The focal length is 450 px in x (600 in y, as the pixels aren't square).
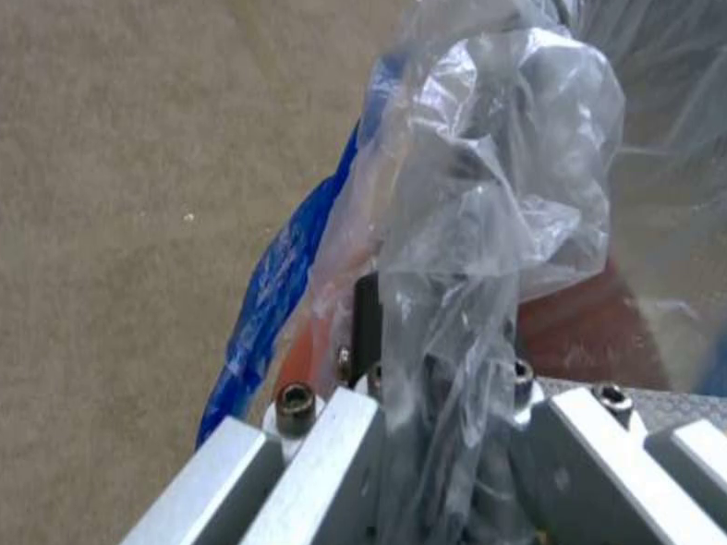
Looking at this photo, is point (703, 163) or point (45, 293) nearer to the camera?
point (703, 163)

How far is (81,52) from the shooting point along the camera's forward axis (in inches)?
26.54

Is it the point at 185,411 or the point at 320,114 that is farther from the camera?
the point at 320,114

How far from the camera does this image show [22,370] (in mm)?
423

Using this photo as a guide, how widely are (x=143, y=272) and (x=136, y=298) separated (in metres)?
0.029

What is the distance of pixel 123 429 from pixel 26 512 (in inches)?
3.23

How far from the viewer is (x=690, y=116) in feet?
0.531

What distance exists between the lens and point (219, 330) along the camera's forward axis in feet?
1.694

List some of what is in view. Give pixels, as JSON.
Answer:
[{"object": "plastic liner", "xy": [509, 165]}]

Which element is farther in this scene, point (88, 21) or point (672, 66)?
point (88, 21)

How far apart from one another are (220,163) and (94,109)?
17.3cm

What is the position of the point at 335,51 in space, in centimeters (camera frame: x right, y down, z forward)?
(-5.7, -35.3, 95.5)

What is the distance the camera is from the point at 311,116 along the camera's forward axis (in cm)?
79.8

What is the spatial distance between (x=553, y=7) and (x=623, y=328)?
148 millimetres

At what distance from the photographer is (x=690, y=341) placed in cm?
21.0

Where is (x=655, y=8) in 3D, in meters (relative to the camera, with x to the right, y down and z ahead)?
(0.090, -0.061, 0.134)

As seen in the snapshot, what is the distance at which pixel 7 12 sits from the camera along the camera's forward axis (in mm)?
662

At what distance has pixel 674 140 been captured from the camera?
170mm
